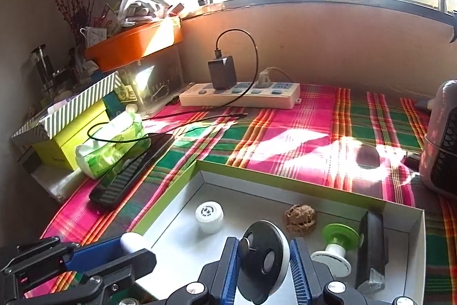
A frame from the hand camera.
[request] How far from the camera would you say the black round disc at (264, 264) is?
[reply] ~10.3 cm
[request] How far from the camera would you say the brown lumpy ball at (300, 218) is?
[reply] ~18.9 cm
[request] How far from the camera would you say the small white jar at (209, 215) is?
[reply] ~20.9 cm
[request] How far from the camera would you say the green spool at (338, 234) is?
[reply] ~17.1 cm
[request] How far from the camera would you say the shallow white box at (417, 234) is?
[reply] ~15.9 cm
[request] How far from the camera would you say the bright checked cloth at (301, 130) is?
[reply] ~32.6 cm
